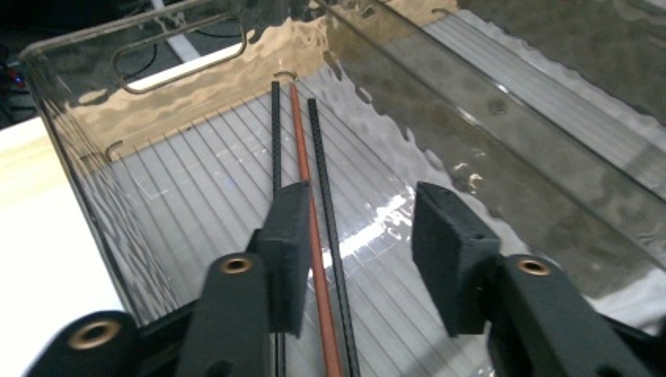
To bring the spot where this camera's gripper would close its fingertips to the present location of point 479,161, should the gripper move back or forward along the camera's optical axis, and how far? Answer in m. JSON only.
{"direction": "forward", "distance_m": 0.050}

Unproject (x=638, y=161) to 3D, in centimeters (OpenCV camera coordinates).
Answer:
(22.3, -1.9, 24.5)

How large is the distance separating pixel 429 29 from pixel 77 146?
0.30 m

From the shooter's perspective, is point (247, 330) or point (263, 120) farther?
point (263, 120)

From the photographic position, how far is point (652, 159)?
0.807 ft

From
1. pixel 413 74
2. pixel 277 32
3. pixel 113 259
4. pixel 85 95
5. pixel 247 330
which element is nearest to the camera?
pixel 247 330

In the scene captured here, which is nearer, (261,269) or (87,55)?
(261,269)

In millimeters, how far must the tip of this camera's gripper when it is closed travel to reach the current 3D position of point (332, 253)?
89

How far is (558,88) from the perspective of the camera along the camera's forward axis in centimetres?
28.4

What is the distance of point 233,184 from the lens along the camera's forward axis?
216 mm

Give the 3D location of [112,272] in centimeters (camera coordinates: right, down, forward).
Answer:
(-7.1, 2.8, 11.0)

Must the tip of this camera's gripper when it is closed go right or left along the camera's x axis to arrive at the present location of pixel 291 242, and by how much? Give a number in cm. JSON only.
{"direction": "left", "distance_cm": 2.0}

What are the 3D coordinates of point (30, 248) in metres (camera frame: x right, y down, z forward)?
(-0.169, 0.035, 0.190)

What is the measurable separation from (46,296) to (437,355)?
0.20m

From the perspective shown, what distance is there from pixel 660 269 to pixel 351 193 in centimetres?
14.4

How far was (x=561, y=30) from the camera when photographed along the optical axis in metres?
0.27

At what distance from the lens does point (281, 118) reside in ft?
0.81

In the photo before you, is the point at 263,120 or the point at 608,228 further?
the point at 263,120

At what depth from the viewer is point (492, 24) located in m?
0.32

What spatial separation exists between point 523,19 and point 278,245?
32.5 cm

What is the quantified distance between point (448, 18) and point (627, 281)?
28.8 centimetres

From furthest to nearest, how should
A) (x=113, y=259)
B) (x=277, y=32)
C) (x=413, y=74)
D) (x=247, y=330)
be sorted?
(x=277, y=32) > (x=413, y=74) > (x=113, y=259) > (x=247, y=330)

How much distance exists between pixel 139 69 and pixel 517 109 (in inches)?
8.41

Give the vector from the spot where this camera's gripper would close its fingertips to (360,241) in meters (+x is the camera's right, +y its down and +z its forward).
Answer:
(0.006, 0.025, 0.087)

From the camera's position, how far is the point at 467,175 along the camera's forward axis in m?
0.17

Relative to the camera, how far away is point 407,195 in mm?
218

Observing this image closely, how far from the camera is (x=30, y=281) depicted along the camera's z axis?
18.0 centimetres
